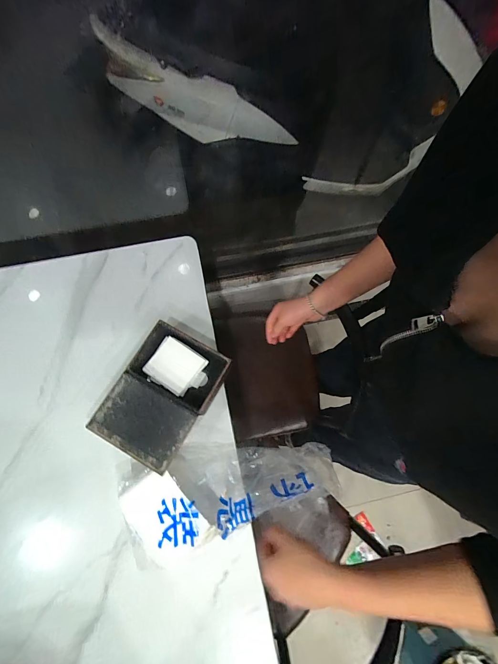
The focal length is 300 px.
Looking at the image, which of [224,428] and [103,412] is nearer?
[103,412]

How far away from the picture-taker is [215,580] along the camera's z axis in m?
0.546

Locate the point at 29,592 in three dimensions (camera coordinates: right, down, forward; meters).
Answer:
(-0.383, 0.455, 0.528)

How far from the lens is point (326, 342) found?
1.196 meters

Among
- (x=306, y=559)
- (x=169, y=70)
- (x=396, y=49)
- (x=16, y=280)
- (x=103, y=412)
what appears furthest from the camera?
(x=396, y=49)

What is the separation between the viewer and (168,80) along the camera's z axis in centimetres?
99.5

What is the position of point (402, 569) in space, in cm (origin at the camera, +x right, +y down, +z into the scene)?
(16.0, 24.9, 31.6)

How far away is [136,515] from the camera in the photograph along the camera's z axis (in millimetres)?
502

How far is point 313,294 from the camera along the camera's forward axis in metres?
0.517

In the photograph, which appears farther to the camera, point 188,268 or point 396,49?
point 396,49

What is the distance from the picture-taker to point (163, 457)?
0.521 meters

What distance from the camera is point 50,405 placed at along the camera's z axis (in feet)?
2.044

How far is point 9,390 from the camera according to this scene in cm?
63.3

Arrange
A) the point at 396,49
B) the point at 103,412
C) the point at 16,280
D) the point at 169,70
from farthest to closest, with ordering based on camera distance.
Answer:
the point at 396,49 → the point at 169,70 → the point at 16,280 → the point at 103,412

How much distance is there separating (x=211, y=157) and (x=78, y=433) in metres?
1.079

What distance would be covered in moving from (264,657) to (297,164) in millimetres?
1542

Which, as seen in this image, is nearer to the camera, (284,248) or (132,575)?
(132,575)

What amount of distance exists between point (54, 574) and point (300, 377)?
754 mm

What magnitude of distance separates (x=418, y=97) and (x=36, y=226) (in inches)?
74.62

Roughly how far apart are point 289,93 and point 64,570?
1.454 metres

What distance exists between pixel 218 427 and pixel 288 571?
305 millimetres

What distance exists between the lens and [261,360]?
1.008 metres

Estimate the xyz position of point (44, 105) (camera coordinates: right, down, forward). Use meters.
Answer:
(-0.733, -0.813, 1.083)
